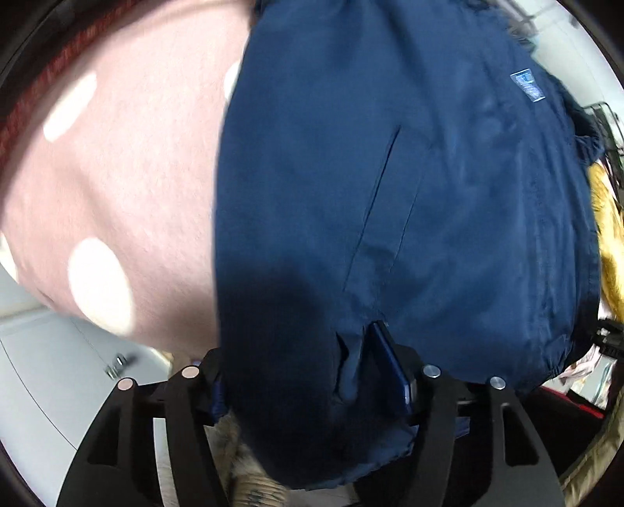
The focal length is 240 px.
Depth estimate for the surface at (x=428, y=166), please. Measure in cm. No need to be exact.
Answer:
15
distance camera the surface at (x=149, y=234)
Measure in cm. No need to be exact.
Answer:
13
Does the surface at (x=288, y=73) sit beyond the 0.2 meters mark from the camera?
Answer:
No
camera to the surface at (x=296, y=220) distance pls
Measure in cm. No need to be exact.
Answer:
13
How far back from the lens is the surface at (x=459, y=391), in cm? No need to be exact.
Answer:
6
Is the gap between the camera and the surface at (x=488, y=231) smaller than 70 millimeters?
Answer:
No
